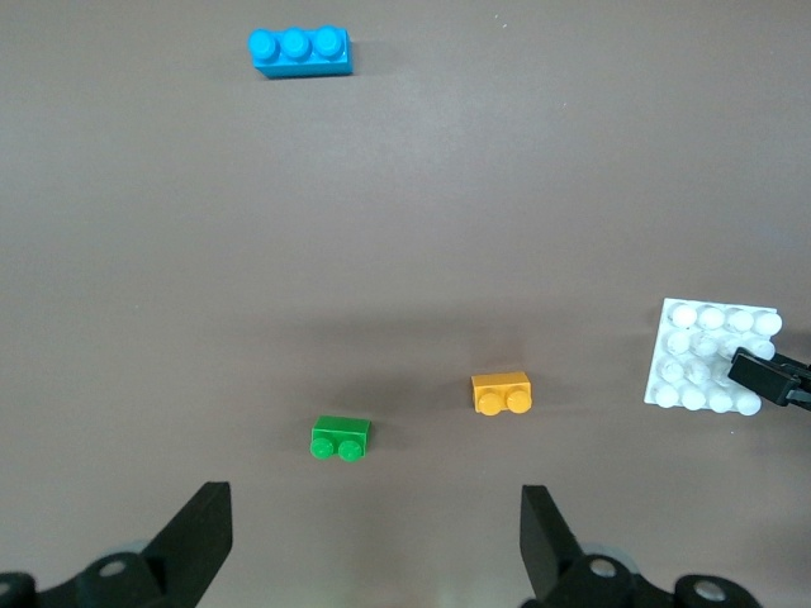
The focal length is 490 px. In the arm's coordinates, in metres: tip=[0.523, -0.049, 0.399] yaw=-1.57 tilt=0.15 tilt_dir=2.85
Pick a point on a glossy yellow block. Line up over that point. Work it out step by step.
Glossy yellow block: at (497, 392)
Going straight down, the gripper lands at: (415, 281)
Offset right in the image ≈ 0.089 m
Offset up in the image ≈ -0.118 m
Image right, in the arm's axes = (cos(yaw), sin(yaw)) = (cos(-1.57), sin(-1.57)) = (0.001, -1.000)
Image up, in the arm's axes = (-sin(yaw), cos(yaw)) = (1.000, 0.001)
Move = offset right * image right + offset up * image up = 0.089 * (0.001, -1.000) + (-0.118) * (1.000, 0.001) = (-0.118, -0.089) m
New position = tip + move = (0.523, -0.049) + (-0.118, -0.089) = (0.405, -0.138) m
Length of the move = sqrt((-0.118)^2 + (-0.089)^2) = 0.148 m
Lined up to begin with (within 0.02 m)? 0.148 >= 0.02, so no
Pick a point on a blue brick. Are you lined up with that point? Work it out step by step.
Blue brick: at (292, 53)
Going straight down, the gripper lands at: (415, 281)
Offset right in the image ≈ -0.115 m
Offset up in the image ≈ 0.230 m
Image right, in the arm's axes = (cos(yaw), sin(yaw)) = (cos(-1.57), sin(-1.57)) = (0.001, -1.000)
Image up, in the arm's axes = (-sin(yaw), cos(yaw)) = (1.000, 0.001)
Move = offset right * image right + offset up * image up = -0.115 * (0.001, -1.000) + 0.230 * (1.000, 0.001) = (0.230, 0.115) m
New position = tip + move = (0.523, -0.049) + (0.230, 0.115) = (0.753, 0.066) m
Length of the move = sqrt(0.230^2 + 0.115^2) = 0.257 m
Lined up (within 0.02 m)? 0.257 >= 0.02, so no
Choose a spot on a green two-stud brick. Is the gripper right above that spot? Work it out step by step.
Green two-stud brick: at (338, 436)
Going straight down, the gripper lands at: (415, 281)
Offset right in the image ≈ -0.089 m
Offset up in the image ≈ -0.170 m
Image right, in the arm's axes = (cos(yaw), sin(yaw)) = (cos(-1.57), sin(-1.57)) = (0.001, -1.000)
Image up, in the arm's axes = (-sin(yaw), cos(yaw)) = (1.000, 0.001)
Move = offset right * image right + offset up * image up = -0.089 * (0.001, -1.000) + (-0.170) * (1.000, 0.001) = (-0.170, 0.089) m
New position = tip + move = (0.523, -0.049) + (-0.170, 0.089) = (0.353, 0.040) m
Length of the move = sqrt((-0.170)^2 + 0.089^2) = 0.192 m
Lined up (within 0.02 m)? 0.192 >= 0.02, so no
